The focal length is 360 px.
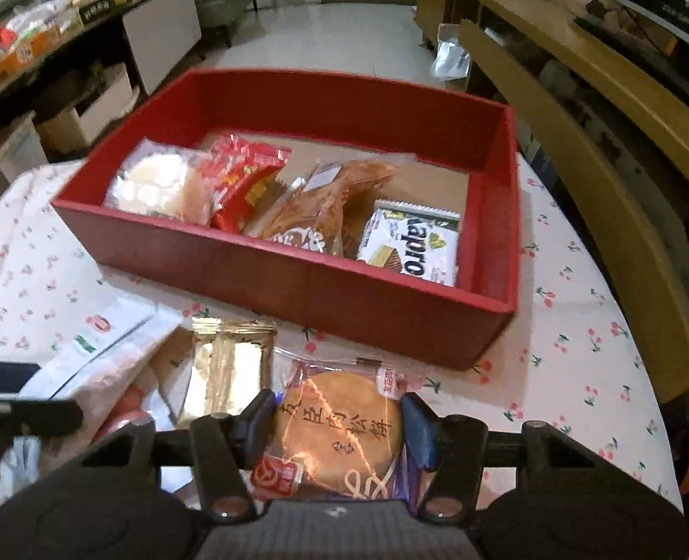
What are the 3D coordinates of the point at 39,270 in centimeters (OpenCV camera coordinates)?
(-26.7, -1.7, 23.7)

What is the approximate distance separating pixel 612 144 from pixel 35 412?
0.483 meters

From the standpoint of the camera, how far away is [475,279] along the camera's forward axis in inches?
8.59

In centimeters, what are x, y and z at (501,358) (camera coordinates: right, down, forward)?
(9.3, 4.5, 19.8)

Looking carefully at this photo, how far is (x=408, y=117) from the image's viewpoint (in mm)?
269

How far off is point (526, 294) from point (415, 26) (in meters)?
1.863

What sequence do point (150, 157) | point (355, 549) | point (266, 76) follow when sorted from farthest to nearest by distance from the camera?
point (266, 76), point (150, 157), point (355, 549)

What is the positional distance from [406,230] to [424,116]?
0.110m

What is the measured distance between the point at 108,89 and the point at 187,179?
2.544 ft

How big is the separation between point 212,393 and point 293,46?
5.033 feet

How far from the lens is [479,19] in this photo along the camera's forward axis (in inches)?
21.75

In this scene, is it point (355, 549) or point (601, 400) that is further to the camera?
point (601, 400)

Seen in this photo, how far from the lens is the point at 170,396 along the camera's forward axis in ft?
0.601

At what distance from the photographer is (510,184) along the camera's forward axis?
0.605 ft

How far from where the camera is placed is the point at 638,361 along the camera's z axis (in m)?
0.193

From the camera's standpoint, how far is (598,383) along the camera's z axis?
0.611 feet

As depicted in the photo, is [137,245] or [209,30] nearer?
[137,245]

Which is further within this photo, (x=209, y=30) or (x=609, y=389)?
(x=209, y=30)

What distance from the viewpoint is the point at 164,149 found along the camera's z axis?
0.216 m

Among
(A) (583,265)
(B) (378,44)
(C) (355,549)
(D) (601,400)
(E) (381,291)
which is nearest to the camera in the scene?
(C) (355,549)

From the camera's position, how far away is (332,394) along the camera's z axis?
0.129 meters

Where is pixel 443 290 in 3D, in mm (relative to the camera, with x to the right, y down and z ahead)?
(40, 4, 142)

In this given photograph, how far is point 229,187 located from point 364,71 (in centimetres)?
108.5
